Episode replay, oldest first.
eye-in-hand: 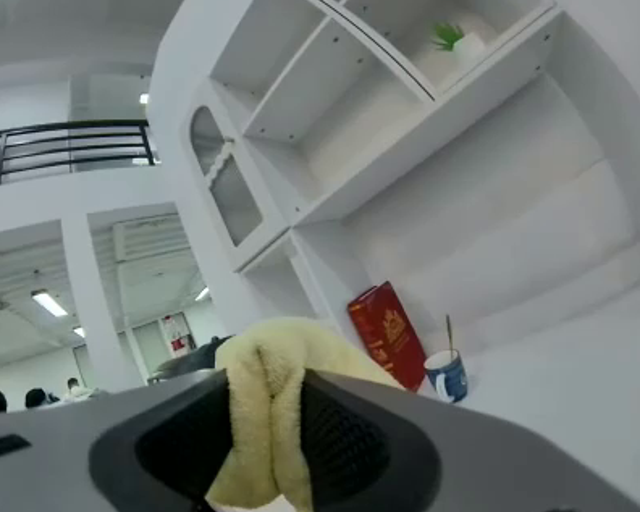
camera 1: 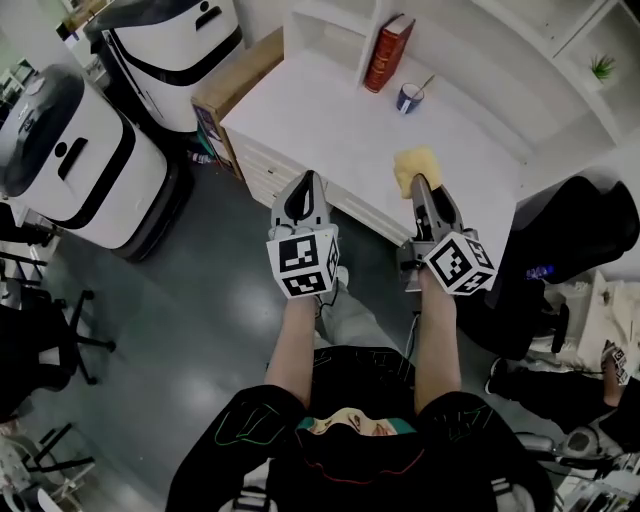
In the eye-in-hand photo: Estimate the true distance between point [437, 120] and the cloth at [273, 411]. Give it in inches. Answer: 19.8
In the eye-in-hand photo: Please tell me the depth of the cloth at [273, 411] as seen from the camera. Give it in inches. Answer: 3.7
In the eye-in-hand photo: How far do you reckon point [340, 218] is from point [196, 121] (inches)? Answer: 25.0
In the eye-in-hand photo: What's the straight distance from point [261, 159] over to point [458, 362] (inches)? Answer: 26.6
